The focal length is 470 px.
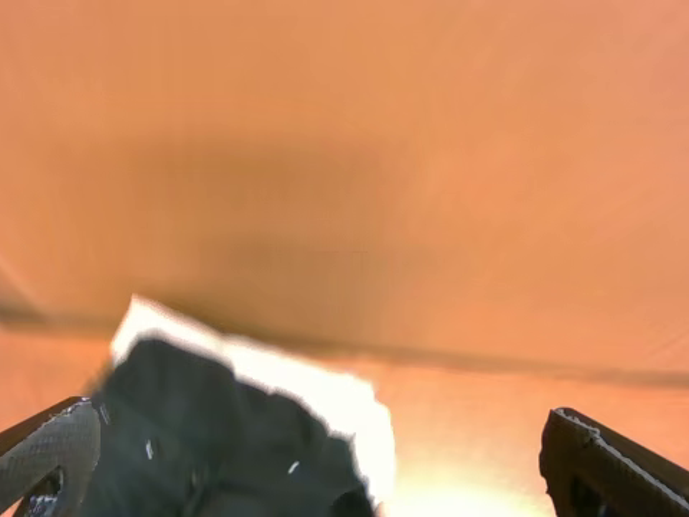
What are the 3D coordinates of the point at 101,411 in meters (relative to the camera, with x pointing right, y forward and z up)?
(-0.172, 0.319, -0.108)

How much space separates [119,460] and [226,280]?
174 millimetres

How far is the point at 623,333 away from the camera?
0.47 metres

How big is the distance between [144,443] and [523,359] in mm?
399

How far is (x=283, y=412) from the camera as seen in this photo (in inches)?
13.28

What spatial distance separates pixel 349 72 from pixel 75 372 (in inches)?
17.75

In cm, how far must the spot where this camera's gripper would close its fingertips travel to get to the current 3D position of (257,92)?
21.1

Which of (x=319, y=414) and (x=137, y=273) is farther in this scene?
(x=137, y=273)

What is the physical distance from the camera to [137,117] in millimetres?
277

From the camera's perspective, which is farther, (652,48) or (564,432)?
(652,48)

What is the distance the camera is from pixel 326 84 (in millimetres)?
252

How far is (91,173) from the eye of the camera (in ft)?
1.05

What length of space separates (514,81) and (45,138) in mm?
290

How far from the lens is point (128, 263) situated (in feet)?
1.35

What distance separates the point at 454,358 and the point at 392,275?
0.609 ft

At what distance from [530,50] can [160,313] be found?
1.243 feet

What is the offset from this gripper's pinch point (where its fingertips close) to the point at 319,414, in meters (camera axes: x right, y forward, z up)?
(-0.016, 0.293, -0.096)

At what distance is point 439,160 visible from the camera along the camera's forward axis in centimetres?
29.2

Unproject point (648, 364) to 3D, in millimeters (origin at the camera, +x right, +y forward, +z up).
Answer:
(331, 520, -115)

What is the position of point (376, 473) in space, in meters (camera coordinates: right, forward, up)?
(0.026, 0.387, -0.179)

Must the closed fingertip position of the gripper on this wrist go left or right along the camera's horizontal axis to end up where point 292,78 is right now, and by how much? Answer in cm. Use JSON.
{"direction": "left", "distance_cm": 2.3}

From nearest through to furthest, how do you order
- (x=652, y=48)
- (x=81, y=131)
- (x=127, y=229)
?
1. (x=652, y=48)
2. (x=81, y=131)
3. (x=127, y=229)

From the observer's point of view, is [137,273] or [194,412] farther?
[137,273]

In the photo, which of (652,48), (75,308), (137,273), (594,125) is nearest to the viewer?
(652,48)

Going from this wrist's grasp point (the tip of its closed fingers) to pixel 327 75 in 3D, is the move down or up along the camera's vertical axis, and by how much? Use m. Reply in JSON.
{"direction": "up", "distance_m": 0.131}

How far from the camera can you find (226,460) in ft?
0.99

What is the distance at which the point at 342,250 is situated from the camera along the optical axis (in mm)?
378
